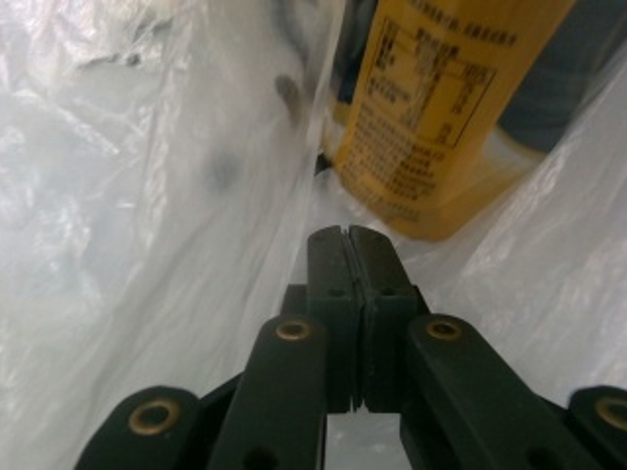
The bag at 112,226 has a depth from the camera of 11.1 centimetres.
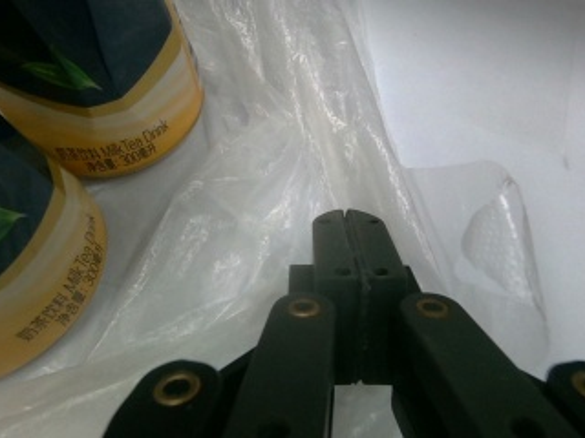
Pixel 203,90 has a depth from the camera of 12.6 centimetres.
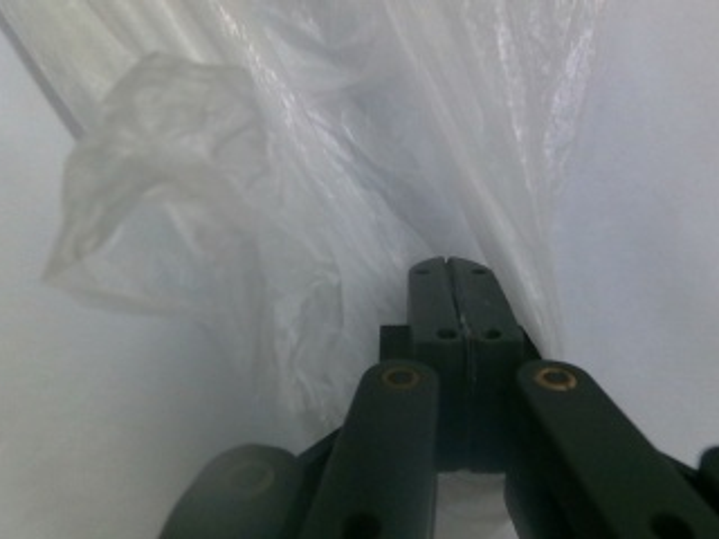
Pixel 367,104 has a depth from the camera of 12.9 centimetres.
